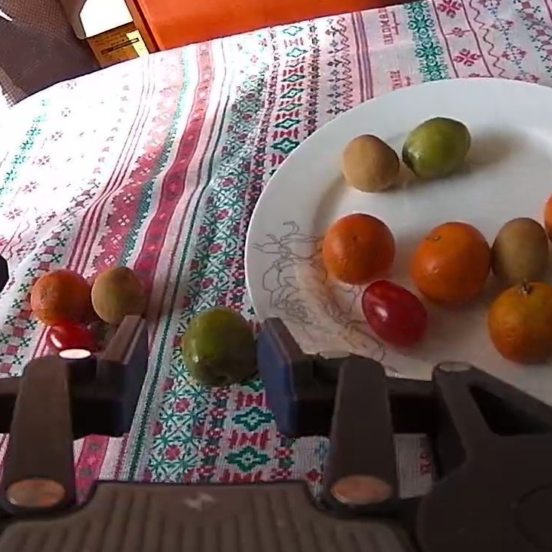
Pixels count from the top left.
**Question:** Is the orange located at [60, 296]'s pixel column index in the image higher than the green fruit located at [218, 345]'s?
**Answer:** no

**Question:** In a horizontally flipped copy of this photo, which side would the green fruit located at [218, 345] be on compared with the orange located at [60, 296], left or right?
**Answer:** left

**Question:** Turning the picture 90 degrees clockwise into portrait, which half would hold the cherry tomato located at [394, 312], the top or bottom?
**Answer:** bottom

